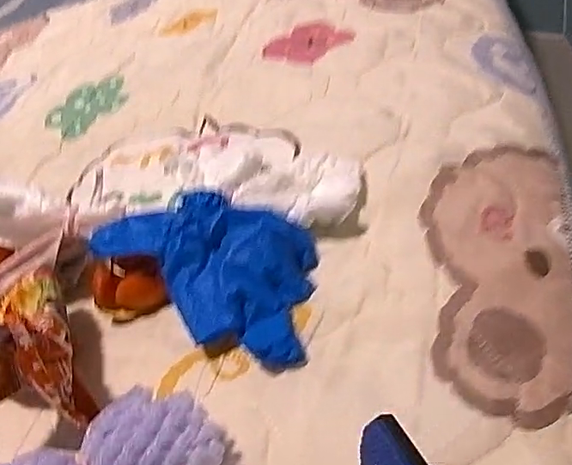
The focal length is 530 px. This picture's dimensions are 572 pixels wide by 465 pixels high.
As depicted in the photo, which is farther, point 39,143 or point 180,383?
point 39,143

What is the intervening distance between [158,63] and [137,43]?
7.8 centimetres

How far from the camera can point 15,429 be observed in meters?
0.241

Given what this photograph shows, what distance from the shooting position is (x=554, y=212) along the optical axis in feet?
0.937

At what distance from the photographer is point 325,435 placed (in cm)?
21.0

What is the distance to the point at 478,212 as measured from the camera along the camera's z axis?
11.20 inches

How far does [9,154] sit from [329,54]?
32.4 centimetres

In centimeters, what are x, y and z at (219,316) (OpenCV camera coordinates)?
(-3.2, 4.1, 25.5)

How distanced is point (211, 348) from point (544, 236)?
19.1cm

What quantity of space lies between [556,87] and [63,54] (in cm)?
124.3

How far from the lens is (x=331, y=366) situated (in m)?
0.236

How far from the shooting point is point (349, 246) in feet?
0.954

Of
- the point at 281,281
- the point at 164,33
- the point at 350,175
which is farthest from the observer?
the point at 164,33

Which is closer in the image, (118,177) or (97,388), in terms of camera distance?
(97,388)

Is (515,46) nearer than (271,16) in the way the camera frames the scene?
Yes

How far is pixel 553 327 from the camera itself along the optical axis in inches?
8.95

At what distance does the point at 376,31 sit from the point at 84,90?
0.306 metres

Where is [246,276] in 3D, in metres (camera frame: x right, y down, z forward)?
(-0.020, 0.022, 0.263)

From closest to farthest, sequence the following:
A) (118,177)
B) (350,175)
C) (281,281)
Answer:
(281,281)
(350,175)
(118,177)

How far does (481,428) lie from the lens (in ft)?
0.647

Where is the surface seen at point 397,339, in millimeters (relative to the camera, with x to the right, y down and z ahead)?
(52, 48, 238)

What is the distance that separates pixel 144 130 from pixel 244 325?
0.806 feet

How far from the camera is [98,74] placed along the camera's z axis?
1.788 feet
